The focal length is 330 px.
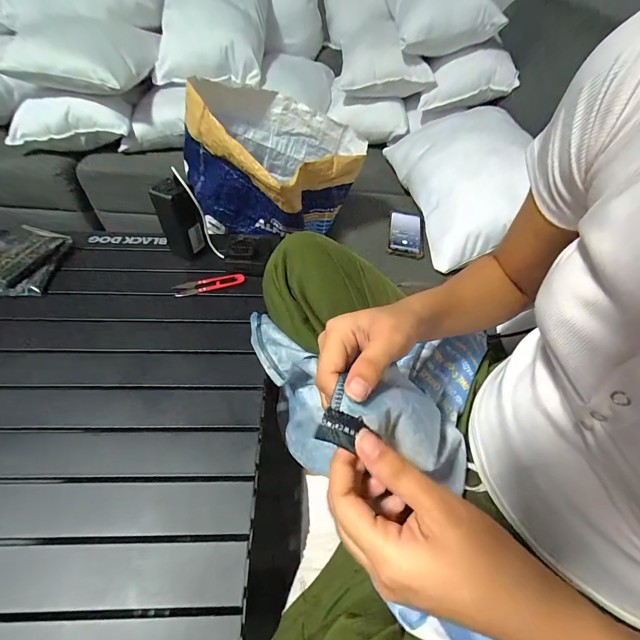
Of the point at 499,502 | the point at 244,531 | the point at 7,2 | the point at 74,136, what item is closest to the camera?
the point at 499,502

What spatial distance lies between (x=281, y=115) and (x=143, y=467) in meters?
0.677

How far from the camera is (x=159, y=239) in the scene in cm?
65.4

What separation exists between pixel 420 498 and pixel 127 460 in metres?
0.368

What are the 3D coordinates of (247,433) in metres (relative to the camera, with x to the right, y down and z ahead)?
(-0.093, 0.144, 0.424)

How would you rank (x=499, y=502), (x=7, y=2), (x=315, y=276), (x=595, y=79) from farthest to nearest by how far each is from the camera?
(x=7, y=2) → (x=315, y=276) → (x=499, y=502) → (x=595, y=79)

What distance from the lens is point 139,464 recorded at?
0.394 metres

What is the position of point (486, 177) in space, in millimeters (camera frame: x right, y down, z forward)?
(337, -290, 676)

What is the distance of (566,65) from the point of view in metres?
0.924

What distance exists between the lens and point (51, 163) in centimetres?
91.5

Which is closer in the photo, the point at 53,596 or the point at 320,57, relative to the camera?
the point at 53,596

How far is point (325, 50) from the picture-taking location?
3.925ft

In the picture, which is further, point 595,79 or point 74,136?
point 74,136

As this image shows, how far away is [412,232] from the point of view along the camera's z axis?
2.500ft

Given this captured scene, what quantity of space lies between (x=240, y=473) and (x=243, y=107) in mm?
649

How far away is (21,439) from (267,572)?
0.473 meters

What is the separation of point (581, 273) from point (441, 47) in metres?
0.904

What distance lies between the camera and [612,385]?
0.189 metres

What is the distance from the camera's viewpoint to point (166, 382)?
46.0cm

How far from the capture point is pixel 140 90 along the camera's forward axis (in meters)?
0.879

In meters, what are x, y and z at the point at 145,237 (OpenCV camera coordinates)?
(-0.343, -0.162, 0.654)

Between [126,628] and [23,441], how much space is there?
0.249 meters

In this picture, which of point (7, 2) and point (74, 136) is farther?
point (7, 2)
